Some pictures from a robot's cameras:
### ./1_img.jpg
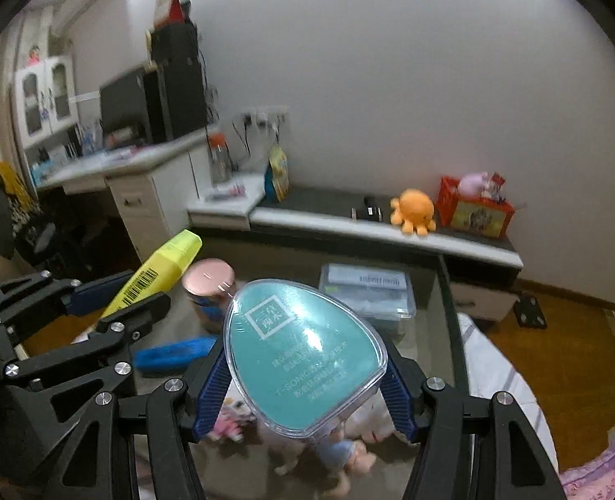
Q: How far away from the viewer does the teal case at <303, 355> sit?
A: ~0.084 m
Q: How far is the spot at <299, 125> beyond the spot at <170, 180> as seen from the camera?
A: ~0.191 m
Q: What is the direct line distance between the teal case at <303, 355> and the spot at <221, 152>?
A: ~1.213 m
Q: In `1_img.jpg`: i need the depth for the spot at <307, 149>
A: ~1.134 m
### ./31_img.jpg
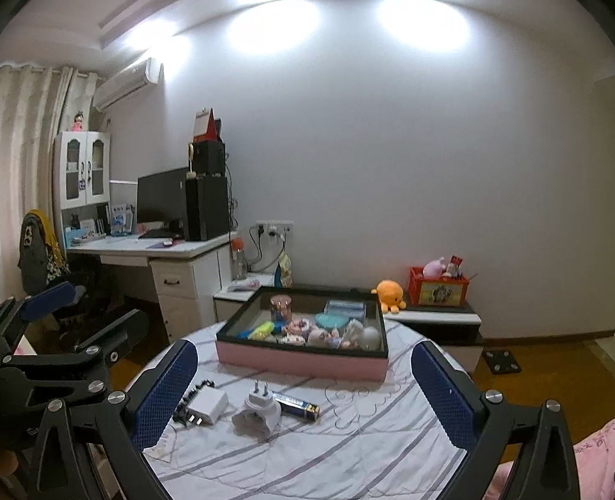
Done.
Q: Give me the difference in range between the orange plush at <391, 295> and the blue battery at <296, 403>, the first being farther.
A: ~0.918 m
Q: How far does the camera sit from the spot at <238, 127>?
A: ~1.483 m
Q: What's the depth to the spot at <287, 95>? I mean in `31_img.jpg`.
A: ~1.378 m
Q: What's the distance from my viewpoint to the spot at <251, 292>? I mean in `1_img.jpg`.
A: ~0.105 m
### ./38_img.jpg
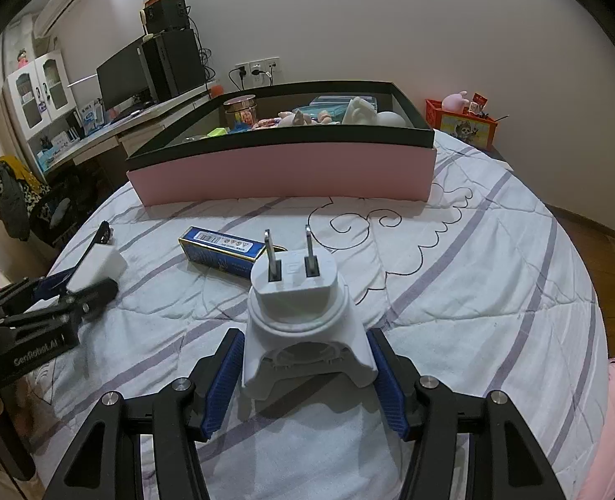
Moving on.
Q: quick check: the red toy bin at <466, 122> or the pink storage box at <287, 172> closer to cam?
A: The pink storage box
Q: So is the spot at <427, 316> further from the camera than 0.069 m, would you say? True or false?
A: True
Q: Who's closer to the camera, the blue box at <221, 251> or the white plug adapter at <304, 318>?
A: The white plug adapter
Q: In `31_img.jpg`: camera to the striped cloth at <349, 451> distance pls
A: ~0.223 m
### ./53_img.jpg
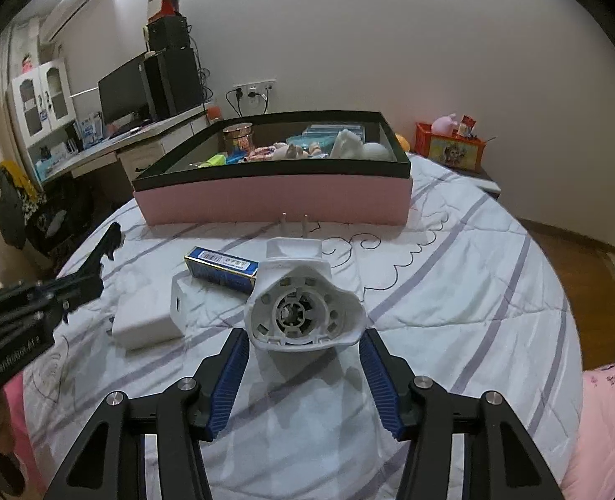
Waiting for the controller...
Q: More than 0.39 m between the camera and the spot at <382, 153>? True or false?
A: False
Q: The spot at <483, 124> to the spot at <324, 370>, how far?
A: ~1.495 m
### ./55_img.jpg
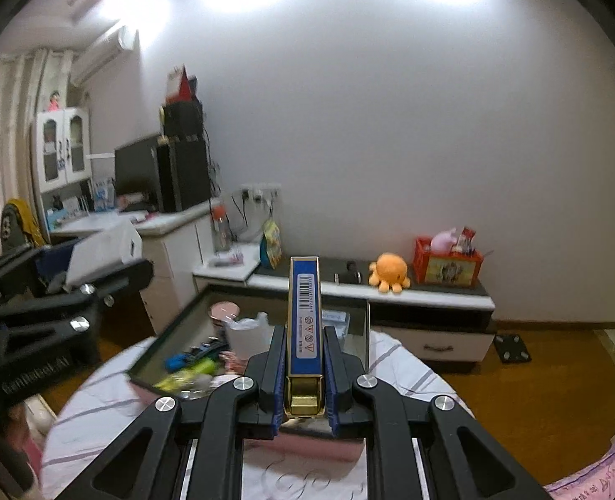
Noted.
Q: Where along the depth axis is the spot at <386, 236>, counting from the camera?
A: ~1.290 m
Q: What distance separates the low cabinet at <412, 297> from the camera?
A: ~1.000 m
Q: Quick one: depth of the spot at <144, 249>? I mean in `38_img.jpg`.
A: ~0.178 m
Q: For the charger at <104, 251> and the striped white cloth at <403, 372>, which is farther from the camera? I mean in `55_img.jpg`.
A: The striped white cloth
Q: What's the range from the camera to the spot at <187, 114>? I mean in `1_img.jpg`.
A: ~0.935 m
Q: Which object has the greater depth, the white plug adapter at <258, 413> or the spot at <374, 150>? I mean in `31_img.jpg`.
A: The spot at <374, 150>
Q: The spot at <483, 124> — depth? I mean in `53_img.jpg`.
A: ~1.013 m
